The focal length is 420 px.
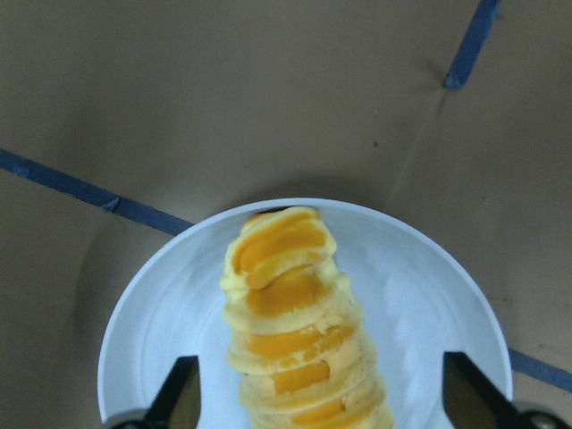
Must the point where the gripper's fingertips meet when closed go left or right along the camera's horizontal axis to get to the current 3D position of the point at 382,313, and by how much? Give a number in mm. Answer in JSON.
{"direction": "right", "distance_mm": 37}

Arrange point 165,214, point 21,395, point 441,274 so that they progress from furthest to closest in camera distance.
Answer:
point 21,395 > point 165,214 > point 441,274

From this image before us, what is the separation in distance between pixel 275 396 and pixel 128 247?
4.31 inches

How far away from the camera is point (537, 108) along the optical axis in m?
0.20

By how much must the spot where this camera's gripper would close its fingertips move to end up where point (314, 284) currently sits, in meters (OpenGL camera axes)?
(-0.001, 0.028, -0.015)

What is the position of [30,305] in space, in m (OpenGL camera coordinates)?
(-0.143, -0.050, -0.231)

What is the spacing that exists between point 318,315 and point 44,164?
16.2cm

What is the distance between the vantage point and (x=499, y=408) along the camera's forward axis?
0.11 meters

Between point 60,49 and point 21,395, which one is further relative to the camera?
point 21,395

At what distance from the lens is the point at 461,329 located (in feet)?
0.66

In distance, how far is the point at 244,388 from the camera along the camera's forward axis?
18.9 centimetres

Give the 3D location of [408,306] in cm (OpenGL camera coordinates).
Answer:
(6.1, -4.6, -21.1)

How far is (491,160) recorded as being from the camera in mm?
203

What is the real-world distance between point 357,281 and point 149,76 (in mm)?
147

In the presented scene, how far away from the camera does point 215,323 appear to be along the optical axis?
0.722 ft

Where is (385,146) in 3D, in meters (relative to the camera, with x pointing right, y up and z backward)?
(0.048, 0.034, -0.205)

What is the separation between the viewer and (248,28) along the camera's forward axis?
0.658 ft

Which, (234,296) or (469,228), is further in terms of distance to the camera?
(469,228)

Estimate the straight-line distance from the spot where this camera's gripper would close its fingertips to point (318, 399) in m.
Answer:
0.02

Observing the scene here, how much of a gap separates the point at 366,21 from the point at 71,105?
0.15 meters

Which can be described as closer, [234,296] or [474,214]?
[234,296]

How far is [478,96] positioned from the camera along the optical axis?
19.9cm

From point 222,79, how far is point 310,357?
137mm

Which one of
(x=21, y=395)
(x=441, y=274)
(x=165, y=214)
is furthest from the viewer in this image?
(x=21, y=395)

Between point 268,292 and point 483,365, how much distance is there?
4.42 inches

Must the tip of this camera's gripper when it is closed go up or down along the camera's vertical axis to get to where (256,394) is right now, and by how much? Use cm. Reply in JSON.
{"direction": "down", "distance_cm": 2.1}

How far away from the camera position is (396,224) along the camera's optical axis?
0.18 metres
